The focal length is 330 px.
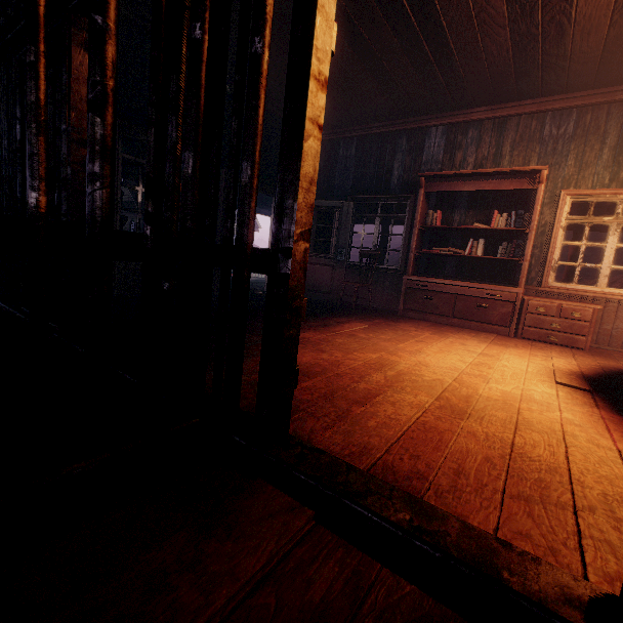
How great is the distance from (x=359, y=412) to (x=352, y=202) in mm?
5820

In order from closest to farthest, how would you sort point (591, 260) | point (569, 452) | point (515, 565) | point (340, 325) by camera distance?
1. point (515, 565)
2. point (569, 452)
3. point (340, 325)
4. point (591, 260)

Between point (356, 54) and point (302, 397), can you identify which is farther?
point (356, 54)

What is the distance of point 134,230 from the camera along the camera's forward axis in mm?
31900

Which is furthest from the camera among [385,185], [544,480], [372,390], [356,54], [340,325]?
[385,185]

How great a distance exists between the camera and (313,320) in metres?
4.82

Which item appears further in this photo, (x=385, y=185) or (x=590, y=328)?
(x=385, y=185)

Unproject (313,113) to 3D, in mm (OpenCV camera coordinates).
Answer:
(7, -696, 1149)

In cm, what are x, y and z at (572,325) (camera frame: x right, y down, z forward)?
(392, 21, 491)

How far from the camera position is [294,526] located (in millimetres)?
1031

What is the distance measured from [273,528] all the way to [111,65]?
1509 millimetres

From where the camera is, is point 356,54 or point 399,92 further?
point 399,92

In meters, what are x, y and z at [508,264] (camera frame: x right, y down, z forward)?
(3.57, -0.84, 5.90)

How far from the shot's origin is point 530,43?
4.24 meters

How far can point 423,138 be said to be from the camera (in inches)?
261

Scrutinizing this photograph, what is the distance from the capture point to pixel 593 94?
16.6 ft

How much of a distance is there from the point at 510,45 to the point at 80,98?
16.9 ft

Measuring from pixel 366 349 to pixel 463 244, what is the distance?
4102 mm

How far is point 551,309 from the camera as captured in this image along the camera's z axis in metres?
5.04

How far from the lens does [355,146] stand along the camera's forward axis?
7.50m

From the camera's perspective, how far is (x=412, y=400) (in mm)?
2130

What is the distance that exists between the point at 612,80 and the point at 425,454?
6.47 meters

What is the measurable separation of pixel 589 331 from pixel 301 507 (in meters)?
5.55
